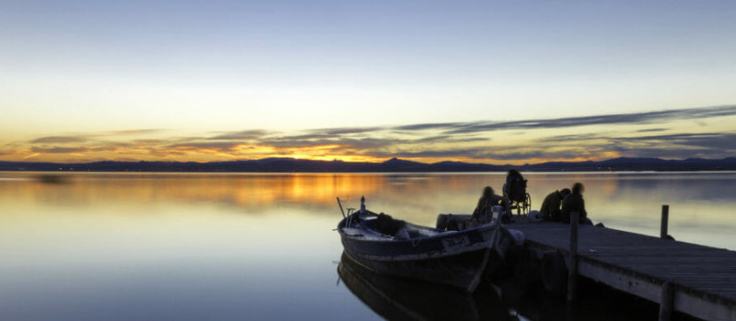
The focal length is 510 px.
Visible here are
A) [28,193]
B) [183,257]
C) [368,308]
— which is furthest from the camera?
[28,193]

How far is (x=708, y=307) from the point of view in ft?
27.5

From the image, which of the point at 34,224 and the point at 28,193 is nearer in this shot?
the point at 34,224

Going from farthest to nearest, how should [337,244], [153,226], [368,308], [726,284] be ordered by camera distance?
[153,226], [337,244], [368,308], [726,284]

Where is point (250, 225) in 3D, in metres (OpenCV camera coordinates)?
(-7.28, 4.00, 31.02)

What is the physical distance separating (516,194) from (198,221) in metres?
20.3

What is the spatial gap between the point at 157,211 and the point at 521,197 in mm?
28083

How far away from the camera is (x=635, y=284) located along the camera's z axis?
10372 mm

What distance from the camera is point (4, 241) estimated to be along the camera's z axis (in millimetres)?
23320

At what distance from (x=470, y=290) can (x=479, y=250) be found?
4.01ft

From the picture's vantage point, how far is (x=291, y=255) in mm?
21347

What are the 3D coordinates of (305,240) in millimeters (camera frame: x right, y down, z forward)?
(-3212, 4049, 25647)

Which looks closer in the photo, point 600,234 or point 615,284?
point 615,284

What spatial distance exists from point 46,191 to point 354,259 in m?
63.0

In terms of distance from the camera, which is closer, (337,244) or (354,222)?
(354,222)

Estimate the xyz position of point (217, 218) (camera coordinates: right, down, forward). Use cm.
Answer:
(-1029, 401, 3417)

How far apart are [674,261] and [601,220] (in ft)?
83.2

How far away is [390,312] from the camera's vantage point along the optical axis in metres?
13.1

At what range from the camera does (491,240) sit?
12.7 meters

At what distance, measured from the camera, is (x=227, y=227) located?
96.9 feet

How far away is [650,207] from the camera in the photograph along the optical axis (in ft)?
149

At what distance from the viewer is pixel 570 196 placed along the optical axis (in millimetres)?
18264

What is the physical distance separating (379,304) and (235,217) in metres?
23.1
